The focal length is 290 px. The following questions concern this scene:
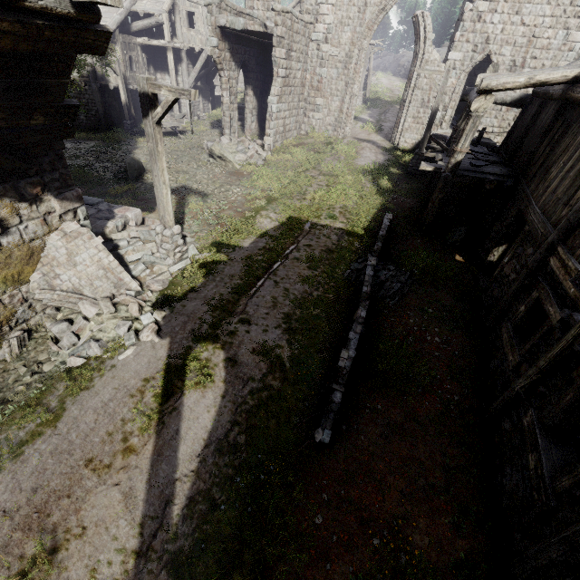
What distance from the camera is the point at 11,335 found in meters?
6.39

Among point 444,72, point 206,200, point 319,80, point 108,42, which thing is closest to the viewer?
point 108,42

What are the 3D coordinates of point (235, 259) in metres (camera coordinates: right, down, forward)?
(-1.77, -0.98, 9.34)

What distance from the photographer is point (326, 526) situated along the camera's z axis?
4.48 meters

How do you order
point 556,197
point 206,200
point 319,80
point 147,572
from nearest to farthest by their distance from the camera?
point 147,572, point 556,197, point 206,200, point 319,80

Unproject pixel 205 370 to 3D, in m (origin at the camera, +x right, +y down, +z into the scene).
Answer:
(-1.80, 1.70, 6.16)

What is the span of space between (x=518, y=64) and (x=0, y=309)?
24.8 meters

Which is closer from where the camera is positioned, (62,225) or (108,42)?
(108,42)

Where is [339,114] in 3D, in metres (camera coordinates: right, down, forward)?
(3.47, -12.31, 20.36)

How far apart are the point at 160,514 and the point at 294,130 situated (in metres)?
21.8

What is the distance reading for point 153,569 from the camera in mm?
3887

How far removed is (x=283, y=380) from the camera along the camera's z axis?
6.22 m

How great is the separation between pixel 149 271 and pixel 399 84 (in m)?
48.6

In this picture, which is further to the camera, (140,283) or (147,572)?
(140,283)

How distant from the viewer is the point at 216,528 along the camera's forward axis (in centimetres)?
421

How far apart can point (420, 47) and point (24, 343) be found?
23070mm

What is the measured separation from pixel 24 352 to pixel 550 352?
33.9 feet

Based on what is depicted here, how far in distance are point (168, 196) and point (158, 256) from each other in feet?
6.14

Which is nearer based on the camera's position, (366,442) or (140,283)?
(366,442)

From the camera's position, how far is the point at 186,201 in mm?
12500

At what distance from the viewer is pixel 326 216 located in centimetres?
1205

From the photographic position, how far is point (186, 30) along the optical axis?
22656 mm

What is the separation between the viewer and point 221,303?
7.83 metres
